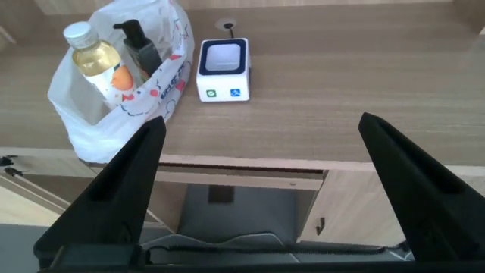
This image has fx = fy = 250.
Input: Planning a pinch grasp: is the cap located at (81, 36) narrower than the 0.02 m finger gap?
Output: nope
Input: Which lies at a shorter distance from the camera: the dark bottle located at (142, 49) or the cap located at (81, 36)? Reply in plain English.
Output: The cap, by the look of it.
